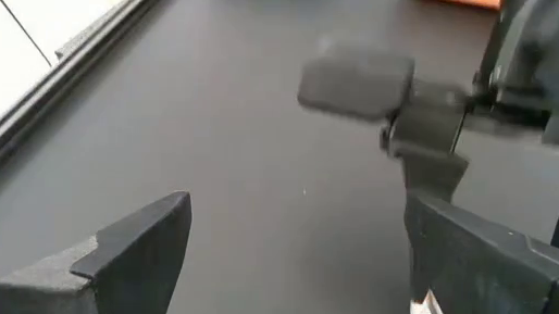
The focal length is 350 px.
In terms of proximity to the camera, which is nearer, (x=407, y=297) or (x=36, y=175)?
(x=407, y=297)

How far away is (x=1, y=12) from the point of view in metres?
2.121

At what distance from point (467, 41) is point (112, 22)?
360 millimetres

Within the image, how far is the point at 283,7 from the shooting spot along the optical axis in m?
0.400

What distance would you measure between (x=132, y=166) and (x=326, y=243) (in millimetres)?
152

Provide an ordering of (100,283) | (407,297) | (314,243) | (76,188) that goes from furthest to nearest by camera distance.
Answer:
(76,188) > (314,243) > (407,297) > (100,283)

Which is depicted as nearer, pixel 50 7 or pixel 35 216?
pixel 35 216

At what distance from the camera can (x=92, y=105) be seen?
302mm

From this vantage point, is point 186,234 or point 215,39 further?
point 215,39

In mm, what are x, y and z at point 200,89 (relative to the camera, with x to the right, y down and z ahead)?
(-71, -60, 313)

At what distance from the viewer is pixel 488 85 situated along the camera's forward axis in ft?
0.438

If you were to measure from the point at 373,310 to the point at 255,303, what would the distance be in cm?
6.5

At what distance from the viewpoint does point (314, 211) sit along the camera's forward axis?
0.235 metres

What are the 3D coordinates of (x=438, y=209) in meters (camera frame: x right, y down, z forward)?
(0.042, 0.014, 0.094)

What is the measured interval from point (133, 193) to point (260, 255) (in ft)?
0.335

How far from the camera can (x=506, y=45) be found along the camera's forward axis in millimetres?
125

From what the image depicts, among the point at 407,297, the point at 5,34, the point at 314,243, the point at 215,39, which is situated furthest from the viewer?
the point at 5,34

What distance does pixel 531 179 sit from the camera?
247 mm

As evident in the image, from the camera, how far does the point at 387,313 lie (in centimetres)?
19.5

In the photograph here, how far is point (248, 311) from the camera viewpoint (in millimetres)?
196

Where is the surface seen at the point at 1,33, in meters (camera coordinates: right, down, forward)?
(-1.632, -0.728, 1.972)

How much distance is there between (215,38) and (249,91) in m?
0.094

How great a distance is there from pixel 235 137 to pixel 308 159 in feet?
0.197
